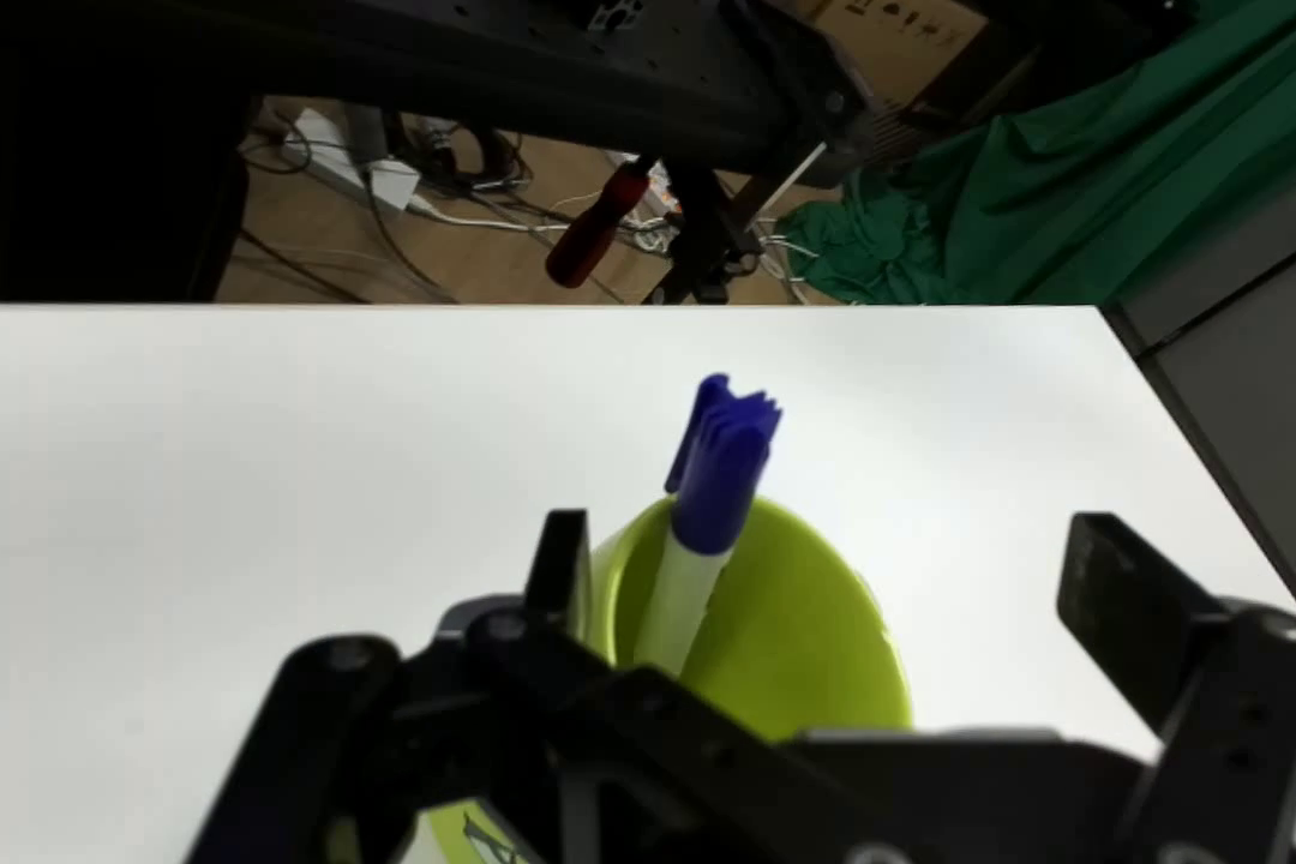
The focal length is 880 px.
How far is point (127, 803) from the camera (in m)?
0.189
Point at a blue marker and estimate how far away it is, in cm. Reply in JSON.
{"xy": [724, 451], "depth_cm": 17.0}
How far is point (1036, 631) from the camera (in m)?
0.430
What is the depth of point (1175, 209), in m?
2.049
